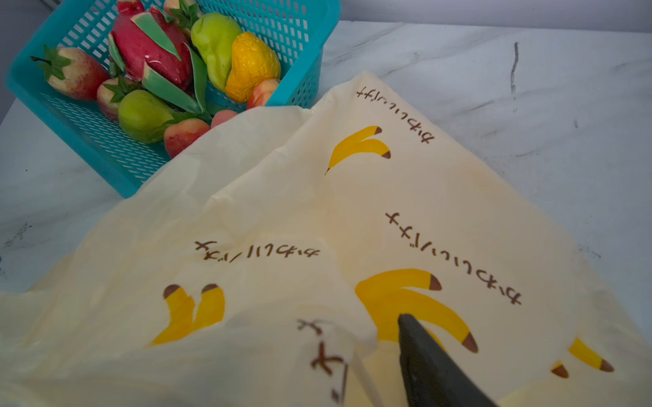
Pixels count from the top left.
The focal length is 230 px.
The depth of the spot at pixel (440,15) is 32.6 cm.
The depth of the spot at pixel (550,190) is 24.2 cm.
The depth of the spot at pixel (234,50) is 28.4 cm.
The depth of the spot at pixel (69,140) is 23.3 cm.
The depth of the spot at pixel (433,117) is 28.2 cm.
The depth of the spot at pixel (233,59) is 28.8 cm.
